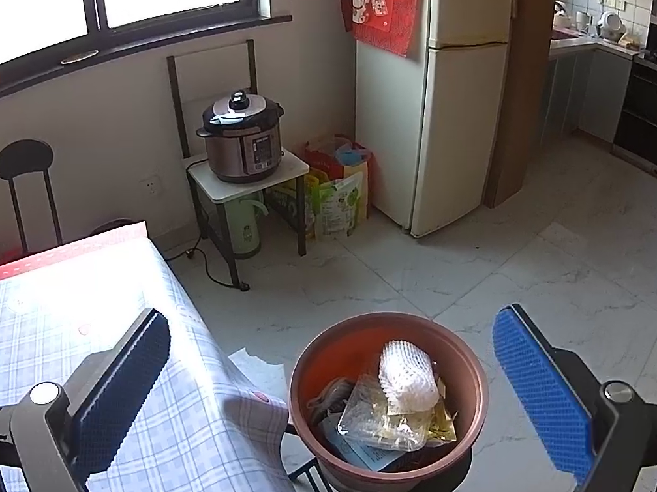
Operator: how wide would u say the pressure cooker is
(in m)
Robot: approx. 0.28 m
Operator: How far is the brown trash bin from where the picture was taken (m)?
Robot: approx. 0.43 m
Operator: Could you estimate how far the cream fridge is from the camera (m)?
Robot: approx. 1.36 m
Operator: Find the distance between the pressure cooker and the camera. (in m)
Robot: approx. 1.27 m
